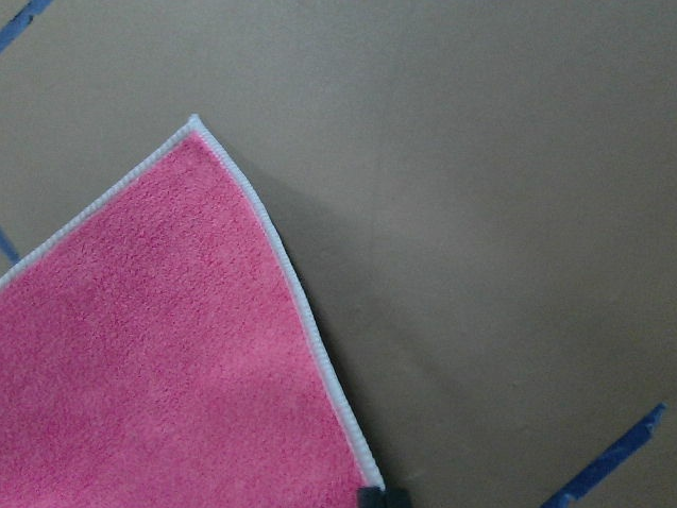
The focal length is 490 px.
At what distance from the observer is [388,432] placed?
0.26 meters

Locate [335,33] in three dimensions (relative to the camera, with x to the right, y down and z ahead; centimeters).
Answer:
(-0.2, -12.2, 27.2)

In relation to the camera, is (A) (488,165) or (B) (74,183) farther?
(B) (74,183)

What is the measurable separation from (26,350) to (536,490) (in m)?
0.29

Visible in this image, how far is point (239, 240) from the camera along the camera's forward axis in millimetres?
270

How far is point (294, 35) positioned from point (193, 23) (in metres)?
0.06

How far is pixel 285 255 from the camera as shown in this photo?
265 millimetres

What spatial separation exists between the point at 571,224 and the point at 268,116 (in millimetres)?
173

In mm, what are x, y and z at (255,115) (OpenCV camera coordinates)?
(-46, -77, 274)

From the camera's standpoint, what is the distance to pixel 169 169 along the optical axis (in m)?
0.28

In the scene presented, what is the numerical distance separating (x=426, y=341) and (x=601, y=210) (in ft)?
0.37

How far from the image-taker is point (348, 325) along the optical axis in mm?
266

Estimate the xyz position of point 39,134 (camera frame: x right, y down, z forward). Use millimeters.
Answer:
(-174, -70, 286)

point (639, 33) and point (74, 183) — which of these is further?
point (74, 183)

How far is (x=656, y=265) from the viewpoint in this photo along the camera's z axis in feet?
0.83

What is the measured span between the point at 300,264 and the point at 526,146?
0.14 meters

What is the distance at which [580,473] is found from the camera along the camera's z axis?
0.823ft

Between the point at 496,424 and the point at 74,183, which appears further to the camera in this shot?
the point at 74,183

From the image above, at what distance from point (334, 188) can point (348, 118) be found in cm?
3.9

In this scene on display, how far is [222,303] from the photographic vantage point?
0.27 m

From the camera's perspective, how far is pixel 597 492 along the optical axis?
0.818 ft
